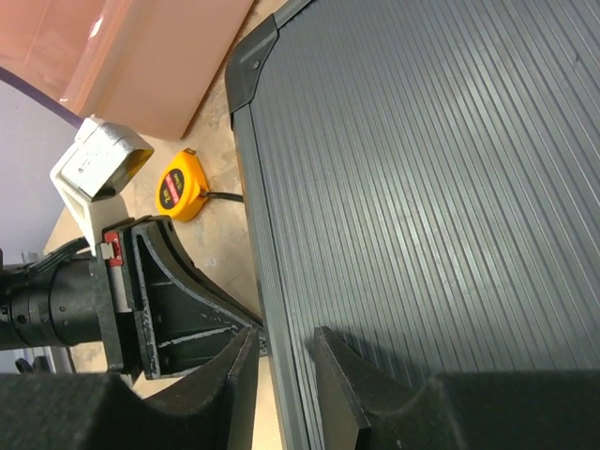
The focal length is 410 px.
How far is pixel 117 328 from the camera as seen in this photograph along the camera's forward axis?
0.782 ft

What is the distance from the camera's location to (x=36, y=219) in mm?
613

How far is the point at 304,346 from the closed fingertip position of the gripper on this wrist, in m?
0.019

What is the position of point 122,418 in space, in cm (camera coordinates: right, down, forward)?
(-1.5, 1.7, 3.5)

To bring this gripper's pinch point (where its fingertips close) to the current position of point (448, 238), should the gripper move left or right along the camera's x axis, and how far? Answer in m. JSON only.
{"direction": "right", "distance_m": 0.054}

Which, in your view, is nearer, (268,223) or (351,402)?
(351,402)

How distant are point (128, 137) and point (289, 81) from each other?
10.7 cm

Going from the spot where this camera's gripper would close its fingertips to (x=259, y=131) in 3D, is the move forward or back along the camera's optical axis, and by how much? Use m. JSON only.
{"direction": "forward", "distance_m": 0.053}

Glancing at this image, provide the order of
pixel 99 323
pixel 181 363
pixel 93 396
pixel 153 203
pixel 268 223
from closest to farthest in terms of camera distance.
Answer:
pixel 93 396, pixel 268 223, pixel 99 323, pixel 181 363, pixel 153 203

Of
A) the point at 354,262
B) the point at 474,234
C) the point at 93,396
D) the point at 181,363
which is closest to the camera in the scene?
the point at 93,396

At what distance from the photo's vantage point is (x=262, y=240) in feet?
0.604

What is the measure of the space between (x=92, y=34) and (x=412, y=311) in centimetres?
31.2

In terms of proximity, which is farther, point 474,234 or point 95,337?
point 95,337

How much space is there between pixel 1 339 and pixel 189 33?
0.910 ft

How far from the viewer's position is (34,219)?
612mm

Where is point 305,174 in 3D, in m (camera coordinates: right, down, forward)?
(0.002, -0.022, 0.177)

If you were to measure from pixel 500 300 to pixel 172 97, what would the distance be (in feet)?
1.129

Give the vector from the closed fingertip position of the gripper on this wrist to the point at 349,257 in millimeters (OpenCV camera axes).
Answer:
(23, -25, 12)

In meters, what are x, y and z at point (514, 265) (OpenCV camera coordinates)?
(0.065, 0.012, 0.123)

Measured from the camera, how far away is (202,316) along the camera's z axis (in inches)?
10.47

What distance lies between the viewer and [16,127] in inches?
20.68

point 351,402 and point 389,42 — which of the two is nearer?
point 351,402

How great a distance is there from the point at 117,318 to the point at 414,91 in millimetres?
204

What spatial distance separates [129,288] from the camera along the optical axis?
0.238m

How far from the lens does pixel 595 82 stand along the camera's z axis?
4.81 inches

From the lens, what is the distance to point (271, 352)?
16.9cm

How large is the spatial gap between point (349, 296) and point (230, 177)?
0.769 ft
